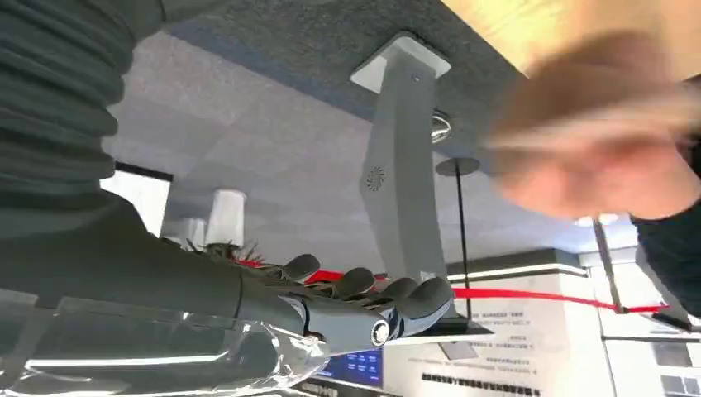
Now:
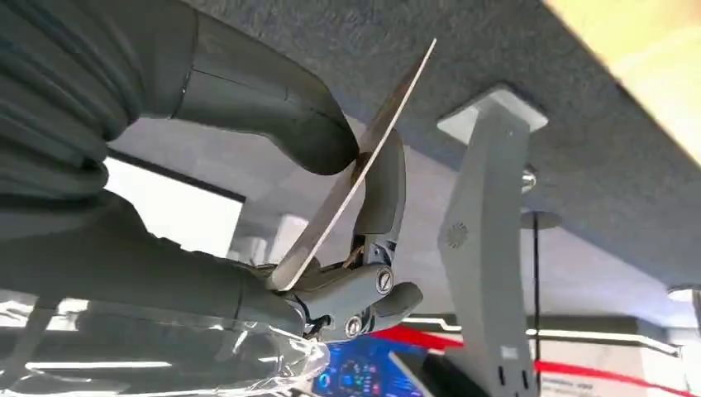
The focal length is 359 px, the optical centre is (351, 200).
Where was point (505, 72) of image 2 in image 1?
[405, 19]
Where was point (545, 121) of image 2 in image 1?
[448, 66]
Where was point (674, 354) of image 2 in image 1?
[585, 275]
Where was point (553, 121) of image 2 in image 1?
[455, 66]
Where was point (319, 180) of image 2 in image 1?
[246, 148]
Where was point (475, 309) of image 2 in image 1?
[396, 243]
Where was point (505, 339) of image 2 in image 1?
[424, 265]
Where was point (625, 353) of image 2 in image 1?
[546, 280]
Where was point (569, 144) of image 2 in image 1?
[473, 88]
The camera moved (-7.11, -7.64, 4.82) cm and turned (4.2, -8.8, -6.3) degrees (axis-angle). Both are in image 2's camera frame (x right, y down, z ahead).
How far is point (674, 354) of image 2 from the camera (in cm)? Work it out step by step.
Match in image 1: (585, 275)
Lens distortion: small
With the camera's turn undone = (585, 275) rotated by (-4.2, 8.8, 6.3) degrees = (667, 347)
Shift in x = 667 - 674 = -7 px, too small to triangulate
Estimated depth: about 430.5 cm
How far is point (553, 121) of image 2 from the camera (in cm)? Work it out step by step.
Match in image 1: (455, 66)
Lens distortion: small
With the camera's turn undone = (455, 66) rotated by (-4.2, 8.8, 6.3) degrees = (528, 104)
Shift in x = 528 - 553 = -25 px
Pixels from centre = 528 - 351 = 177 px
Depth = (focal length * move right - pixels from centre * move ahead) / shift = (359 * (-7.11) - 177 * 4.82) / (-25) = (-2552.49 - 853.14) / (-25) = -3405.63 / (-25) = 136.2 cm
